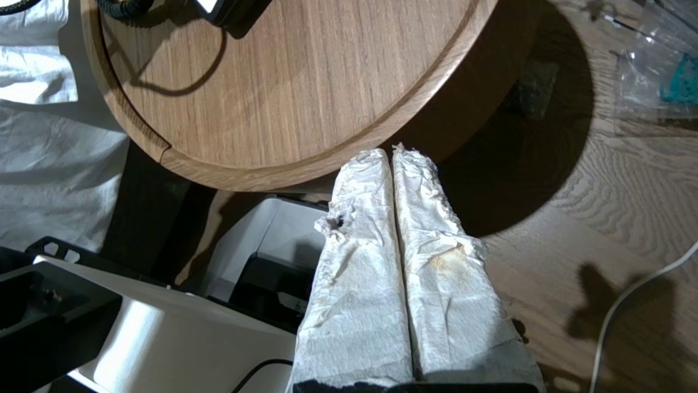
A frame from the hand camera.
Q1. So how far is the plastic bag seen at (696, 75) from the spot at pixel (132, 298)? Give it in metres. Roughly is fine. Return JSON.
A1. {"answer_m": 0.70}

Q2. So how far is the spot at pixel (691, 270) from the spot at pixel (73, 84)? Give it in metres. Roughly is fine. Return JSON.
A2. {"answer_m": 0.96}

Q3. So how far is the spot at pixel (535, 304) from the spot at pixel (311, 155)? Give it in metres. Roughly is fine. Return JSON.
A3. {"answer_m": 0.66}

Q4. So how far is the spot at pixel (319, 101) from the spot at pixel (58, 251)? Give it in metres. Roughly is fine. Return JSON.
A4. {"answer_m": 0.53}

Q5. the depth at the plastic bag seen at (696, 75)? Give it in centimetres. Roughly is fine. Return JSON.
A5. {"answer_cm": 59}

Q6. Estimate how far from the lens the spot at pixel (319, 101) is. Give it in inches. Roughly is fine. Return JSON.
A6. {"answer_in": 13}

